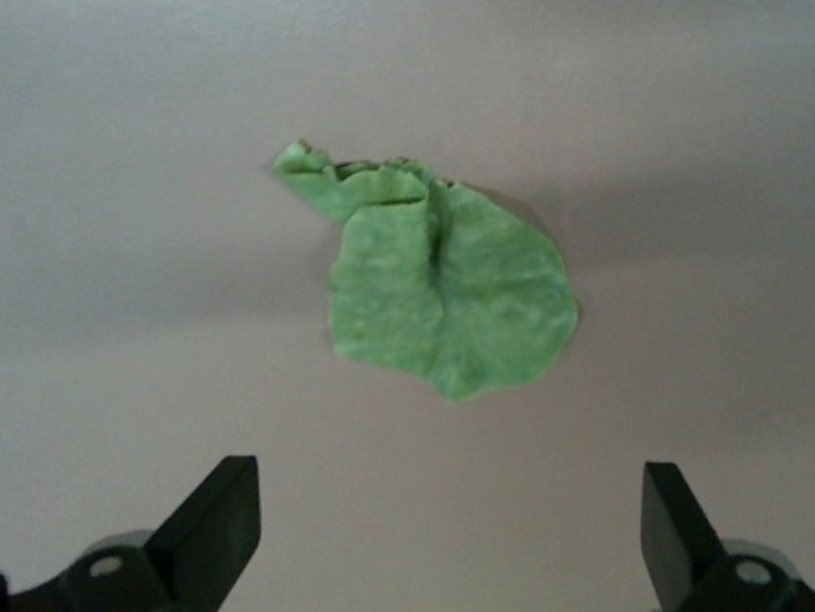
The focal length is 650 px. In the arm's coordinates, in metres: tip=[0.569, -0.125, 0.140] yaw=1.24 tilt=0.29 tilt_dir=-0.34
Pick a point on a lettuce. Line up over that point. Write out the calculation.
Lettuce: pixel (446, 283)
Going straight down, the gripper lands at: (468, 277)
Offset right in the image ≈ -0.010 m
Offset up in the image ≈ -0.004 m
Image right, in the arm's axes = (cos(yaw), sin(yaw)) = (cos(1.24), sin(1.24)) = (0.325, 0.946)
Image up, in the arm's axes = (-sin(yaw), cos(yaw)) = (-0.946, 0.325)
Move = offset right × image right + offset up × image up = -0.010 × (0.325, 0.946) + (-0.004) × (-0.946, 0.325) = (0.001, -0.011) m
New position = tip + move = (0.569, -0.125) + (0.001, -0.011) = (0.570, -0.136) m
Length of the move = √(0.001² + (-0.011)²) = 0.011 m
Lined up already (within 0.02 m)? 0.011 < 0.02, so yes
